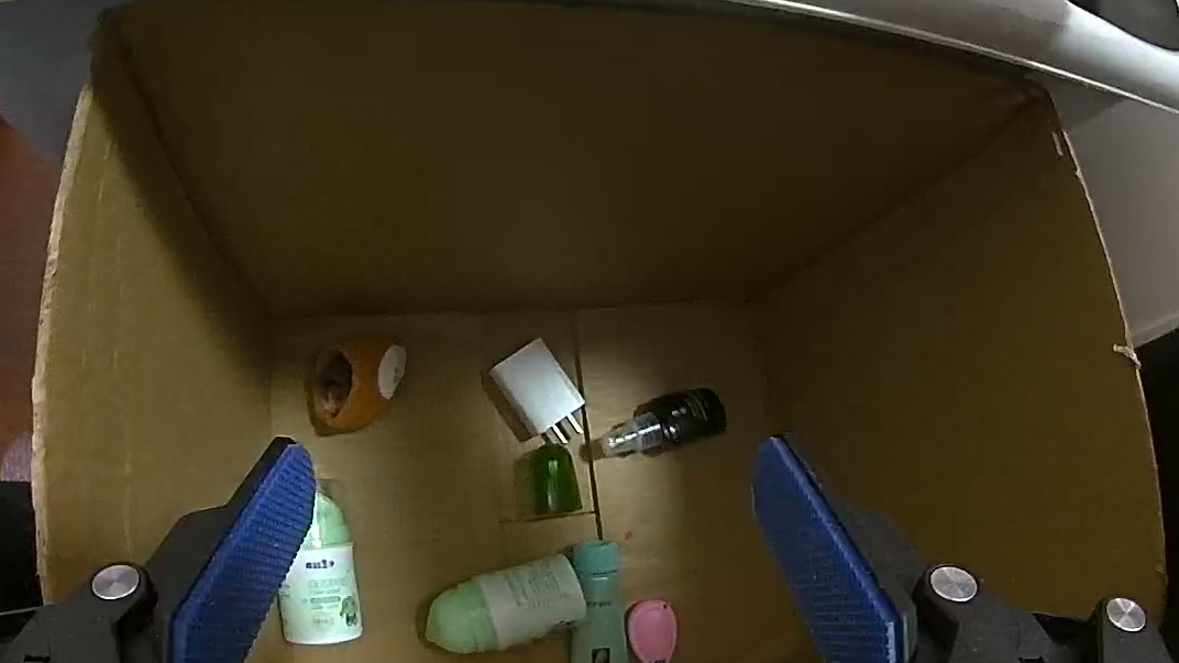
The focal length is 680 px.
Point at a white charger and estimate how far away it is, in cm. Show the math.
Pixel: (536, 402)
Edges: (513, 353), (574, 439)
Apparent span = sqrt((574 - 513)**2 + (439 - 353)**2) = 105 px
Actual span ~ 6.7 cm
Depth = focal length * actual span / apparent span = 680 * 6.7 / 105 = 43.4 cm
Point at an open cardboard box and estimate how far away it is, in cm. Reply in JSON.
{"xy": [182, 265], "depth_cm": 21.9}
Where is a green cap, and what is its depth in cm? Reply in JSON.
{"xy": [547, 482], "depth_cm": 40.3}
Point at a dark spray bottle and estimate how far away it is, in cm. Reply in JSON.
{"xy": [671, 419], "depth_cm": 43.2}
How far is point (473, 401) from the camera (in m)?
0.413
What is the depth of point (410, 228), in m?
0.290
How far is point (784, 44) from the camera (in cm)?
18.8
